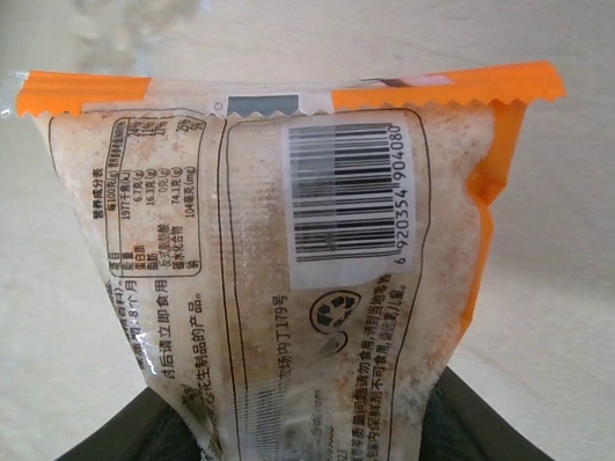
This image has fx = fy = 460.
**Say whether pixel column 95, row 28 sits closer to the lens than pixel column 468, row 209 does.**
No.

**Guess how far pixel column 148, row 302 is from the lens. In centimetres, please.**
Approx. 6.5 centimeters.

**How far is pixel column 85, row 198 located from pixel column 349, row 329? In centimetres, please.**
Approx. 4.2 centimeters.

